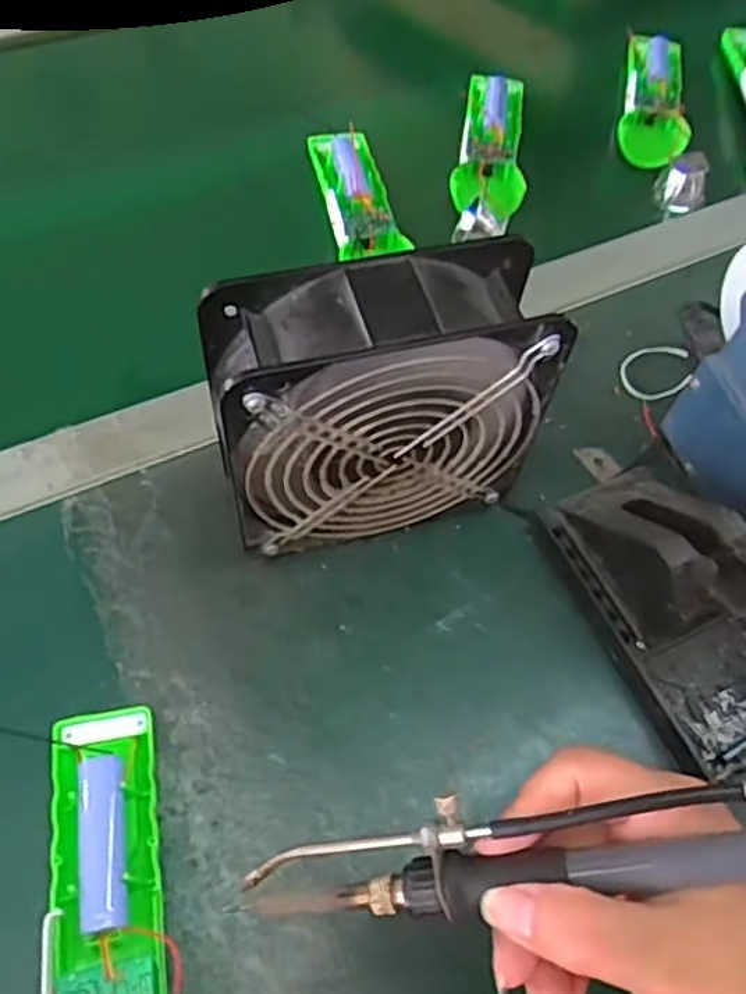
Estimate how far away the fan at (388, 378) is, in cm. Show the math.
Opposite edges: (211, 407), (577, 338)
Physical span ≈ 17.7 cm
Span in the image = √((577 − 211)² + (407 − 338)²) = 372 px
Focal length ≈ 780 px
Depth = focal length × physical span ÷ span in the image = 780 × 17.7 ÷ 372 = 37.1 cm
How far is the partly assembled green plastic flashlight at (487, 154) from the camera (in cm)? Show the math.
Opposite edges: (508, 77), (476, 232)
Physical span ≈ 11.9 cm
Span in the image = √((508 − 476)² + (232 − 77)²) = 158 px
Depth = focal length × physical span ÷ span in the image = 780 × 11.9 ÷ 158 = 58.7 cm
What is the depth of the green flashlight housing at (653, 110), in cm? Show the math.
Opposite edges: (664, 36), (647, 170)
Physical span ≈ 10.9 cm
Span in the image = √((664 − 647)² + (170 − 36)²) = 135 px
Depth = focal length × physical span ÷ span in the image = 780 × 10.9 ÷ 135 = 63.0 cm
